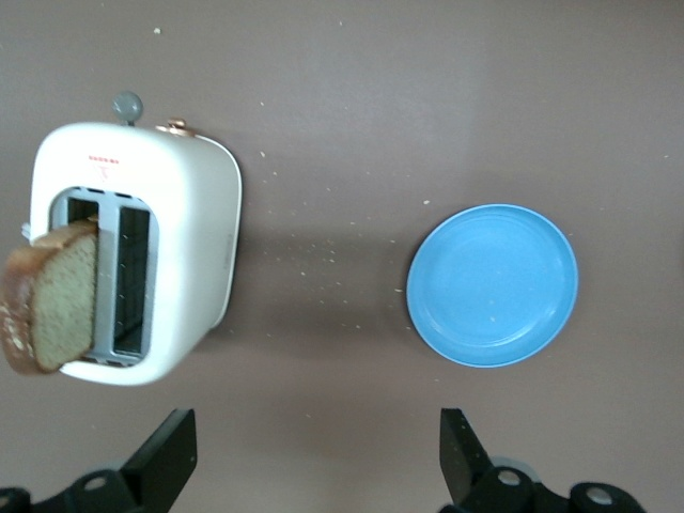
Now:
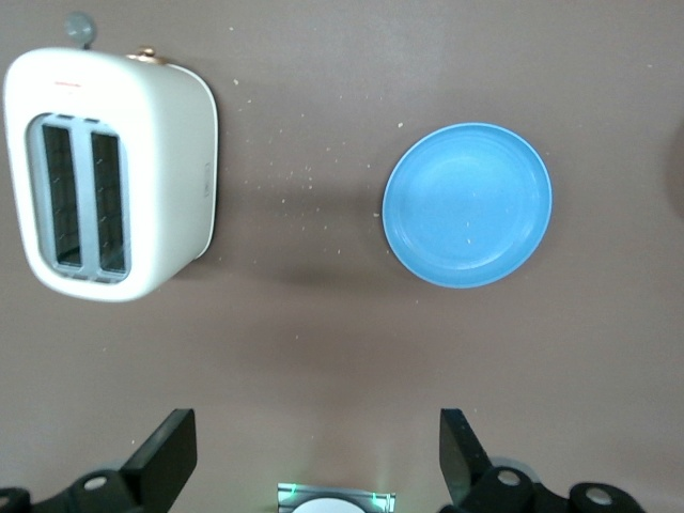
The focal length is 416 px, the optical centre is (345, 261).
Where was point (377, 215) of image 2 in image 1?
[400, 290]
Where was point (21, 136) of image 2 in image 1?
[46, 209]
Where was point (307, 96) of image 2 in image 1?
[334, 171]
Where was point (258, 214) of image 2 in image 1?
[275, 286]
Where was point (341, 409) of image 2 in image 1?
[352, 496]
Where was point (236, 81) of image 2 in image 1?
[263, 153]
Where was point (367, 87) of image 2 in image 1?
[394, 164]
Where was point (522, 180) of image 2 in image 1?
[546, 259]
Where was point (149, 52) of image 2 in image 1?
[180, 125]
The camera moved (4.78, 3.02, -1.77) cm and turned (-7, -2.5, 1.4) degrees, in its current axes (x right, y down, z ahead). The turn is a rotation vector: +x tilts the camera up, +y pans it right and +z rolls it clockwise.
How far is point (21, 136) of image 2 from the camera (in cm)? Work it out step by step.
Match in image 1: (46, 209)
Lens distortion: small
Corrected for the turn = (46, 209) rotated by (7, 2.5, -1.4) degrees = (65, 166)
Parallax in x = 65 - 21 = 44 px
Pixels from centre = 65 - 345 = -280 px
Depth = (focal length * move right - pixels from centre * move ahead) / parallax = (416 * 4.78 - (-280) * (-1.77)) / 44 = (1988.48 - 495.6) / 44 = 1492.88 / 44 = 33.9 cm
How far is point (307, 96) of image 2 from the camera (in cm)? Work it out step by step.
Match in image 1: (334, 171)
Lens distortion: small
Corrected for the turn = (334, 171) rotated by (7, 2.5, -1.4) degrees = (349, 116)
Parallax in x = 349 - 307 = 42 px
Pixels from centre = 349 - 345 = 4 px
Depth = (focal length * move right - pixels from centre * move ahead) / parallax = (416 * 4.78 - 4 * (-1.77)) / 42 = (1988.48 - (-7.08)) / 42 = 1995.56 / 42 = 47.5 cm
